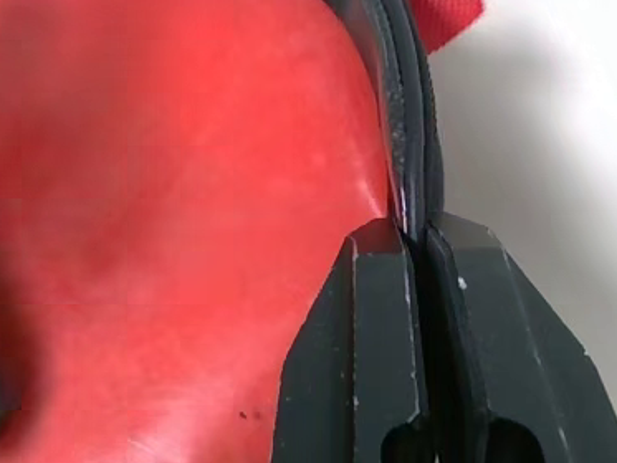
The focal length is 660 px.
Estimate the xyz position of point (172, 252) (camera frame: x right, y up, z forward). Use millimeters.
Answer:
(-24, -4, 119)

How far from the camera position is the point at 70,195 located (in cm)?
12.8

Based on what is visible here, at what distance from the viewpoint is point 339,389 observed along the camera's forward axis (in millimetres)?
65

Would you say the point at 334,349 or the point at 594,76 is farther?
the point at 594,76

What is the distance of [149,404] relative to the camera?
10.8cm

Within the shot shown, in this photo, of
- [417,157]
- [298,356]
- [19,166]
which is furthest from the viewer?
[19,166]

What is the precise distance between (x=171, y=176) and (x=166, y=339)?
0.032m

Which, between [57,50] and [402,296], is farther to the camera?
[57,50]

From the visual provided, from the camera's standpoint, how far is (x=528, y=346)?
0.067m

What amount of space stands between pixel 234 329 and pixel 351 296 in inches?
1.54

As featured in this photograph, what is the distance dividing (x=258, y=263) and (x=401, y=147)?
32 mm

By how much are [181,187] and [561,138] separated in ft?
0.320

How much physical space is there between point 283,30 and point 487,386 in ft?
0.290

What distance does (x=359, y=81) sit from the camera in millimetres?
117

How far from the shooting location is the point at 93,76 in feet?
0.459

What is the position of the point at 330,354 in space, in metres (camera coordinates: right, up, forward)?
(0.002, -0.013, 0.069)

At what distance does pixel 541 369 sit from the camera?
0.215 ft

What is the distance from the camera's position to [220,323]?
0.110m

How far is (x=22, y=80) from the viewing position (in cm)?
14.3

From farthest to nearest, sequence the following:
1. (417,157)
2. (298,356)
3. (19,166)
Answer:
(19,166), (417,157), (298,356)

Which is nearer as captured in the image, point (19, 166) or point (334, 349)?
point (334, 349)

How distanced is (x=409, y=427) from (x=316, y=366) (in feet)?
0.037

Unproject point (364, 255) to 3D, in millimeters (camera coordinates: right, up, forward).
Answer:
(7, -3, 79)
